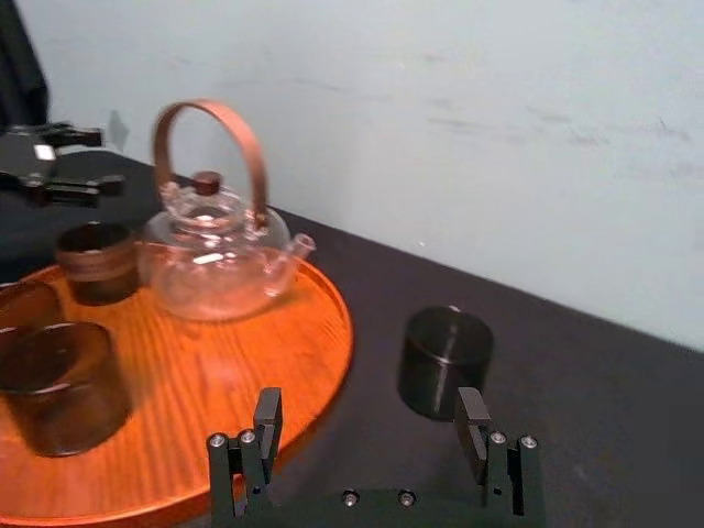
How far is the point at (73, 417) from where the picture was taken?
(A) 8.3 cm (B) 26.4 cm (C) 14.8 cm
B
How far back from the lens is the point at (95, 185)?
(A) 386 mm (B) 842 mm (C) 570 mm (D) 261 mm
A
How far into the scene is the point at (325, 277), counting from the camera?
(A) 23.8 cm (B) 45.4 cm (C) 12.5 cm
B
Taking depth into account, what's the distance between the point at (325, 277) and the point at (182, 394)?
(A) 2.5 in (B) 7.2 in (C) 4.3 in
B
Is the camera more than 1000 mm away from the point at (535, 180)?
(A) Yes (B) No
B
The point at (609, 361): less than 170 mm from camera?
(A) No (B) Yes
A
